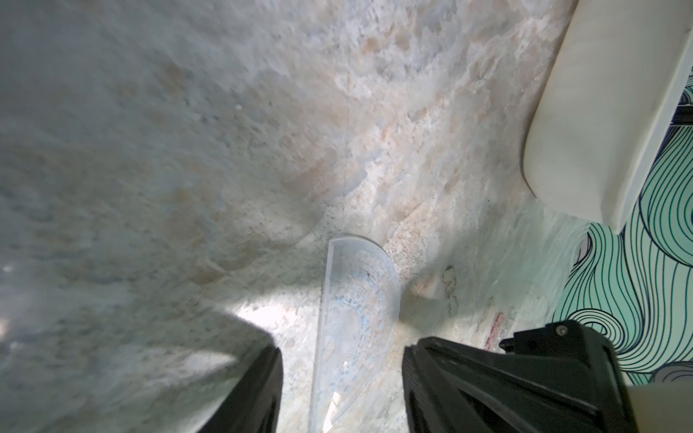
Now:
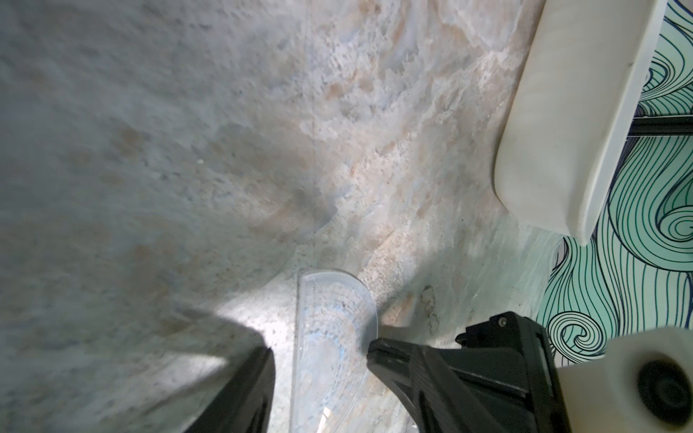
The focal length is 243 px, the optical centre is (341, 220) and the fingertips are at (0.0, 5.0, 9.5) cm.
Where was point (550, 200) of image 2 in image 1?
[585, 183]
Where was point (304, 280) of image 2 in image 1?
[332, 244]
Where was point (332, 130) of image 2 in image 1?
[366, 87]
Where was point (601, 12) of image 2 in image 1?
out of view
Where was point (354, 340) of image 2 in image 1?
[376, 312]
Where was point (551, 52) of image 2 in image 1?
[595, 20]
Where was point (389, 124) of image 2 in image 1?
[422, 88]
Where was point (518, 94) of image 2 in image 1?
[555, 68]
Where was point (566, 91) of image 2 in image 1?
[611, 63]
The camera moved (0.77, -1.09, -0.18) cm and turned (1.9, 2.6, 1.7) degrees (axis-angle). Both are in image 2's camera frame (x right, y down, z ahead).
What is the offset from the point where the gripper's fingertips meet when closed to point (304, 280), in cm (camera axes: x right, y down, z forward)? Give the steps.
Match in image 1: (332, 244)
Lens distortion: small
With the camera's turn undone = (332, 244) rotated by (-1.9, -2.6, -1.7) degrees = (322, 253)
Parallax in y = 253 - 280 = -27 px
Pixels from centre = 253 - 220 = 33 px
Depth = (focal length * move down - pixels from centre * move ahead) / parallax = (243 * (-1.09) - 33 * (-0.18)) / (-27) = (-264.87 - (-5.94)) / (-27) = -258.93 / (-27) = 9.6 cm
Right of the camera ≈ -1.5 cm
Down from the camera ≈ 2.2 cm
Offset = (right, down, depth) - fingertips = (-1.5, 2.2, 9.6) - (0.0, 5.0, 9.5) = (-1.5, -2.8, 0.1) cm
Is that point where the fingertips would close? no
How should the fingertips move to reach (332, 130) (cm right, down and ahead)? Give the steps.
Match in image 1: (366, 87)
Lens distortion: small
With the camera's turn undone = (366, 87) rotated by (-1.9, -2.6, -1.7) degrees = (351, 97)
Parallax in y = 97 - 130 = -33 px
Pixels from centre = 97 - 220 = -123 px
Depth = (focal length * move down - pixels from centre * move ahead) / parallax = (243 * (-1.09) - (-123) * (-0.18)) / (-33) = (-264.87 - 22.14) / (-33) = -287.01 / (-33) = 8.7 cm
Right of the camera ≈ -0.3 cm
Down from the camera ≈ -3.0 cm
Offset = (right, down, depth) - fingertips = (-0.3, -3.0, 8.7) - (0.0, 5.0, 9.5) = (-0.3, -8.0, -0.8) cm
Is that point where the fingertips would close? no
